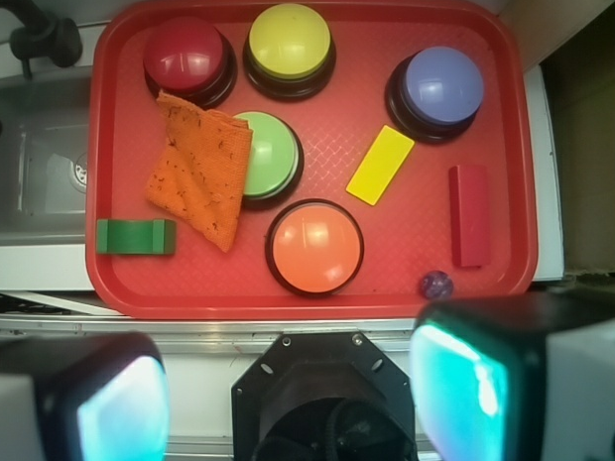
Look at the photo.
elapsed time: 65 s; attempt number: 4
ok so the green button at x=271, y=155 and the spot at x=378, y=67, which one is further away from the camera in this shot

the spot at x=378, y=67

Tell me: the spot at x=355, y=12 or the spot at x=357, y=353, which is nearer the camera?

the spot at x=357, y=353

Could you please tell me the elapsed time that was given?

The elapsed time given is 65 s.

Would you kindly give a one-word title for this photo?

Buttons

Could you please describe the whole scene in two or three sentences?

A red tray sits beside a small grey sink, seen from above. On it are several round, coloured push buttons with dark bases, an orange cloth with dark specks, a few coloured blocks and a small dark purple round object. Dark gripper parts with glowing blue-green areas show along the bottom of the picture.

